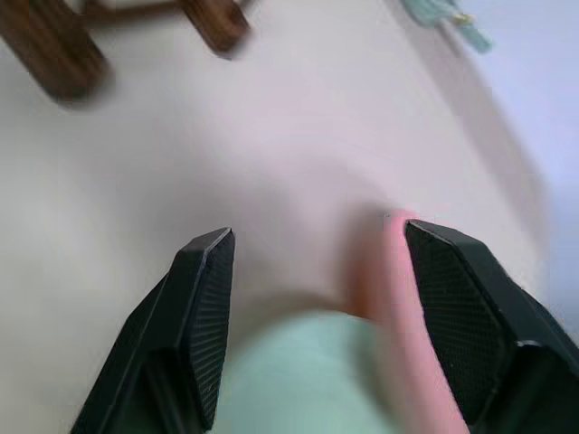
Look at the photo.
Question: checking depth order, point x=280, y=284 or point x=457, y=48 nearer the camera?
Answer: Point x=280, y=284

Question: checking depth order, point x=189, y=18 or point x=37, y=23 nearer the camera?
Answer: Point x=37, y=23

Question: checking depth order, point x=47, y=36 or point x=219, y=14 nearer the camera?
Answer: Point x=47, y=36

